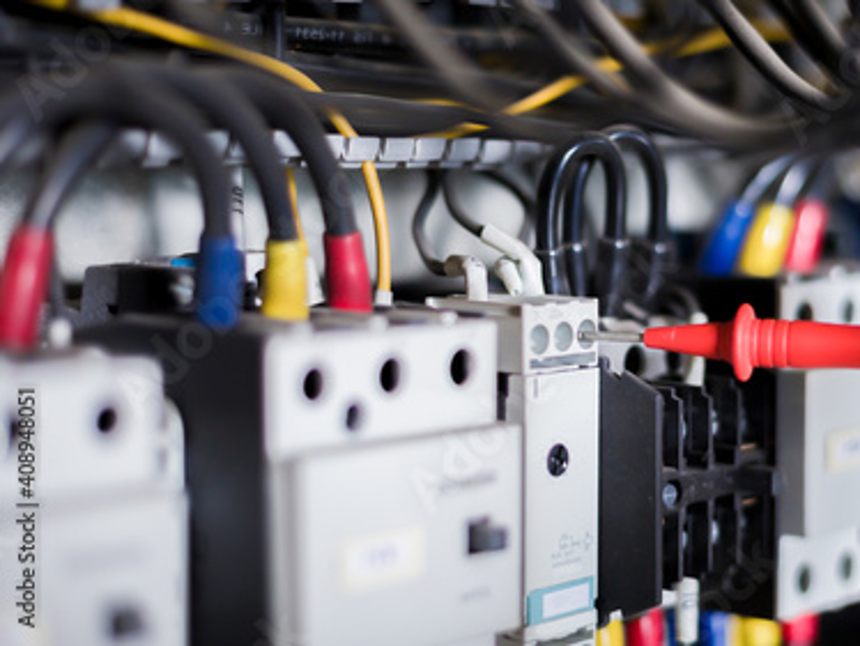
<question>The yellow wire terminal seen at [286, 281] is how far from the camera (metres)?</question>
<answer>0.408 metres.</answer>
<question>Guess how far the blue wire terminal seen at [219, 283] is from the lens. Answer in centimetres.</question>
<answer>Its depth is about 39.6 centimetres.</answer>
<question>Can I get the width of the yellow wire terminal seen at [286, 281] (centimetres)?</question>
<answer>Close to 0.9 centimetres.</answer>
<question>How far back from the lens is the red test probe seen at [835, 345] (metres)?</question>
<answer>Somewhere near 0.451 metres.</answer>
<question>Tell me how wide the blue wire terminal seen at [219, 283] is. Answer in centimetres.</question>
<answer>Around 1.0 centimetres across.</answer>
